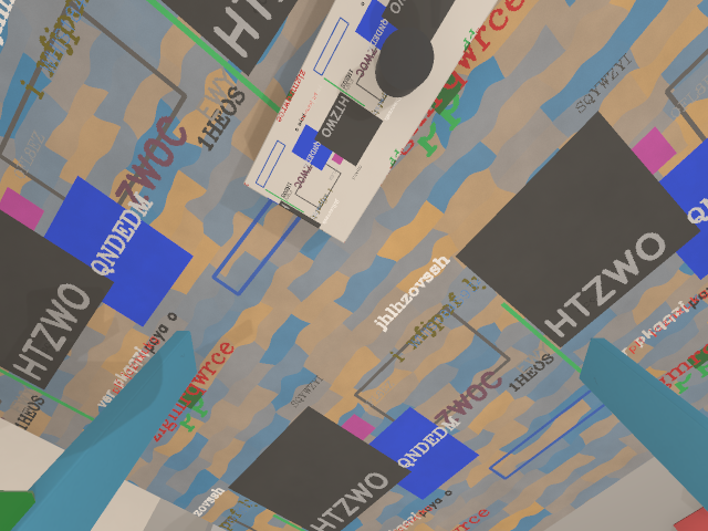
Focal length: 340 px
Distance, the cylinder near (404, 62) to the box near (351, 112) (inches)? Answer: 1.9 inches
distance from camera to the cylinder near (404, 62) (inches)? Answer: 7.1 inches
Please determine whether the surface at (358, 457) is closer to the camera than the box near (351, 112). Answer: nope
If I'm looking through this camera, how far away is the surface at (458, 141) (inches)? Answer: 10.7 inches
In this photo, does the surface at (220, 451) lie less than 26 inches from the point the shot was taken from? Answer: yep
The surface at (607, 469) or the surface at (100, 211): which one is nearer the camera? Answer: the surface at (100, 211)
